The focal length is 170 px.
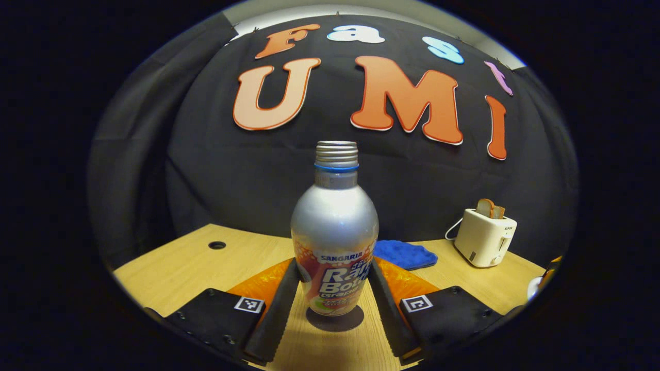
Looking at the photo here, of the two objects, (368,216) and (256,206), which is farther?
(256,206)

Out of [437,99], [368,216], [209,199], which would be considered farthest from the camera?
[209,199]

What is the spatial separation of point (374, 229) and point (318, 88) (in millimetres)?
463

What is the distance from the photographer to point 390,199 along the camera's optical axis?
1.430 ft

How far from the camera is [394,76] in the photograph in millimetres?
358

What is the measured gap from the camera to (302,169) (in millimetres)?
431

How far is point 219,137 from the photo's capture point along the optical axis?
432 mm

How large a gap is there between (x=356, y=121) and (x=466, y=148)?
397mm

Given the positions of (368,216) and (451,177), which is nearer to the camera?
(368,216)

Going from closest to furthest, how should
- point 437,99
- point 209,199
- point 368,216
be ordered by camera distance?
point 368,216 → point 437,99 → point 209,199

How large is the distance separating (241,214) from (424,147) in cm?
60.1

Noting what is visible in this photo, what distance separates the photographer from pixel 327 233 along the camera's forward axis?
0.08m

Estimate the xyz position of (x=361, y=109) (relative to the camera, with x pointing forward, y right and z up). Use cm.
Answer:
(38.6, 8.5, 23.7)

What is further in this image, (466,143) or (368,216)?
(466,143)

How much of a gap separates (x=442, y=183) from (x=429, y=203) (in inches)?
3.31

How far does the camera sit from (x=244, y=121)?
421 millimetres

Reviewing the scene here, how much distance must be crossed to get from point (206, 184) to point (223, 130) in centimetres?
21.8

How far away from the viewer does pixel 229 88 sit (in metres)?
0.42

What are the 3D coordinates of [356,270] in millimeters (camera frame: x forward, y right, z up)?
(97, 18, -62)

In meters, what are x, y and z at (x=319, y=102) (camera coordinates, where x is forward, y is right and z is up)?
(0.396, -0.027, 0.268)

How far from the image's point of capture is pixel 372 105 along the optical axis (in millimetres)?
382

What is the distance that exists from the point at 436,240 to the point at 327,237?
0.58 meters

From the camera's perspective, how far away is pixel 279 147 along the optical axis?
16.69 inches
